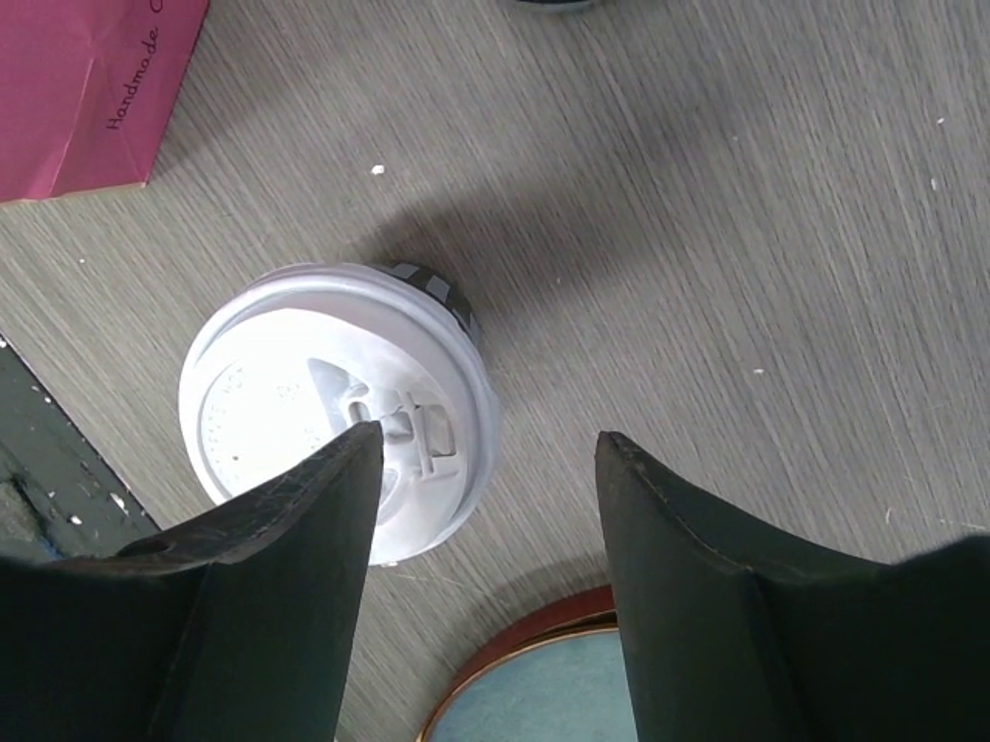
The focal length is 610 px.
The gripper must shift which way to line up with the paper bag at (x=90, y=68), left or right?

Left, that's it.

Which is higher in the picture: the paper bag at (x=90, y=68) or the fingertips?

The paper bag at (x=90, y=68) is higher in the picture.

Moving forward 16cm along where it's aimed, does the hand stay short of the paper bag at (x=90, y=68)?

No

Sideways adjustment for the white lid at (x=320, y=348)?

4.1cm to the left.

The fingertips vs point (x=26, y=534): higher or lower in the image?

In the image, the fingertips appear higher than point (x=26, y=534).

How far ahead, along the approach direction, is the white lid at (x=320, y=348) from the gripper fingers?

1.8cm forward.

